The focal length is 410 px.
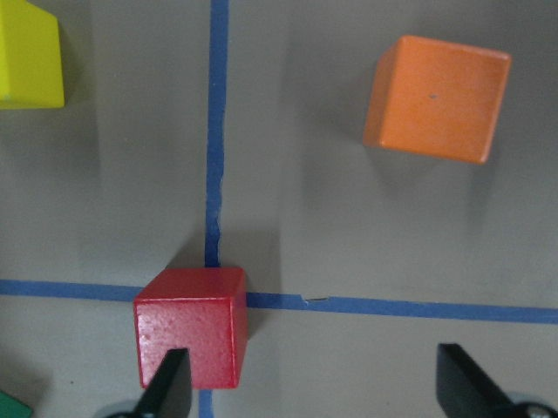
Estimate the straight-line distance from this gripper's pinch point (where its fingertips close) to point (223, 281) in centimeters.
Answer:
7.5

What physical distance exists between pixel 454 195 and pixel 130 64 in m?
0.198

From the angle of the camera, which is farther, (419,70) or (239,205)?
(239,205)

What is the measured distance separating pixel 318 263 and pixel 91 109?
15.8 cm

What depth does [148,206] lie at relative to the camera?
239 millimetres

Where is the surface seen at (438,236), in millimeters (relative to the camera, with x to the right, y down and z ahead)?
(93, 16, 238)

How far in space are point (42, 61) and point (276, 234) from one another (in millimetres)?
153

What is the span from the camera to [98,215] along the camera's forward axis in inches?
9.48

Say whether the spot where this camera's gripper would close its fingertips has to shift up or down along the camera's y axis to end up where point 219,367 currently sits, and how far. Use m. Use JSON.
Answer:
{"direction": "down", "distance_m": 0.021}

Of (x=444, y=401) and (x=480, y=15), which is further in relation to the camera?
(x=480, y=15)

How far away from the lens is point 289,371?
25.4 cm

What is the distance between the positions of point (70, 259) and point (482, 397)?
22.8 centimetres

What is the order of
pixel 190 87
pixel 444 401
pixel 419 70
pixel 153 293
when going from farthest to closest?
pixel 190 87, pixel 153 293, pixel 419 70, pixel 444 401

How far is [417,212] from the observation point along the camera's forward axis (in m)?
0.236

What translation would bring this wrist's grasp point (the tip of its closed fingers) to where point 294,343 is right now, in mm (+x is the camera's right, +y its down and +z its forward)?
(-3, 26, 91)

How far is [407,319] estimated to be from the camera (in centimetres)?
24.7

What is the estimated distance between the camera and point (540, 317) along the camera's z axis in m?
0.245

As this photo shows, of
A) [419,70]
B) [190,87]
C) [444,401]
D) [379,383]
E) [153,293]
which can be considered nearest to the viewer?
[444,401]

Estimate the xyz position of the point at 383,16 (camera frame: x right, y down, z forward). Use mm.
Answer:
(55, -104, 219)

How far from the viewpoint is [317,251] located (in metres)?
0.241

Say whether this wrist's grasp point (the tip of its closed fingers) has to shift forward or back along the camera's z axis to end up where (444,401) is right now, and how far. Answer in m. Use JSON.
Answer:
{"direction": "back", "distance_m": 0.021}

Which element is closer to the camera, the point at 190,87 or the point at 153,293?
the point at 153,293

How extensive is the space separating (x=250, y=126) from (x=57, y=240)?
0.444 feet

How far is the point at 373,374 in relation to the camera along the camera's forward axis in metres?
0.253

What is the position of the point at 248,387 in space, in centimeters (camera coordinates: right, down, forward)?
(-2.1, 11.3, 25.7)

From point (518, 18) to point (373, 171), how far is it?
11.2cm

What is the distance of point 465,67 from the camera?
17.6cm
